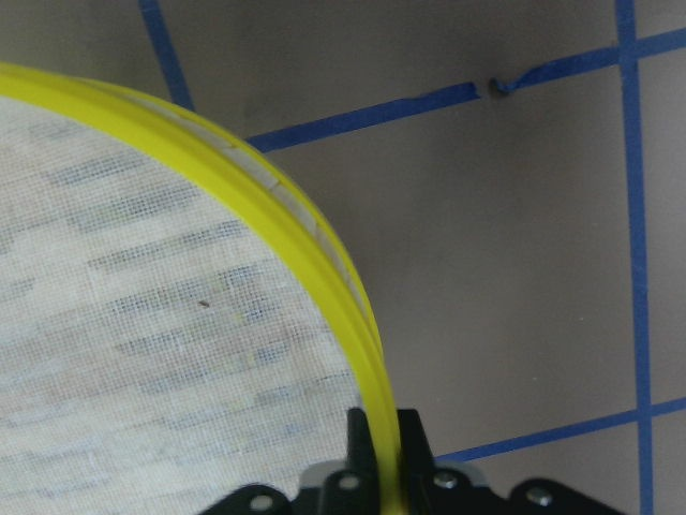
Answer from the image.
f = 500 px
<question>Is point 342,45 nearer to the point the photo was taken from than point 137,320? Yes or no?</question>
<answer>no</answer>
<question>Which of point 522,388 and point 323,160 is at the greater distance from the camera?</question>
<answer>point 522,388</answer>
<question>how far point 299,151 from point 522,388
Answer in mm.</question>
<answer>about 214 mm</answer>
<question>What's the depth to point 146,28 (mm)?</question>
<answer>about 250 mm</answer>
